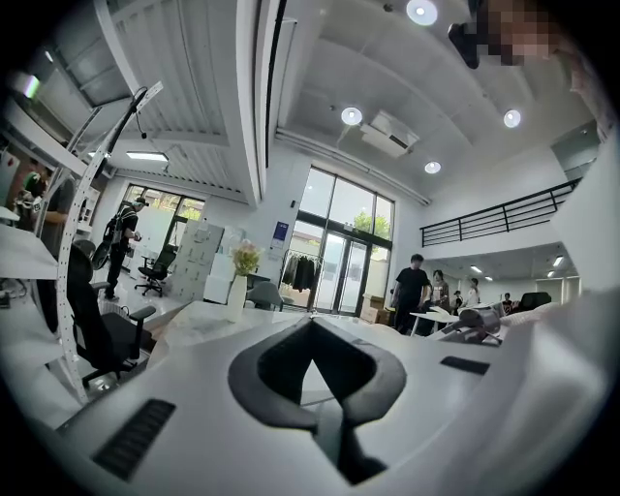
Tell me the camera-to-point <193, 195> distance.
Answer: The depth is 3.35 metres.
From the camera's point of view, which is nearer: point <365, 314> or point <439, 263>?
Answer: Point <365, 314> is nearer the lens.
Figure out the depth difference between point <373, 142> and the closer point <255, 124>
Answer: Depth difference is 2.25 metres.
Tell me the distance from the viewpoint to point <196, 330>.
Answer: I'd say 0.40 metres.
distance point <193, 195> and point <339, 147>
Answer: Roughly 4.71 metres in a straight line.
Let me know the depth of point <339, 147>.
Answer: Roughly 4.25 metres.
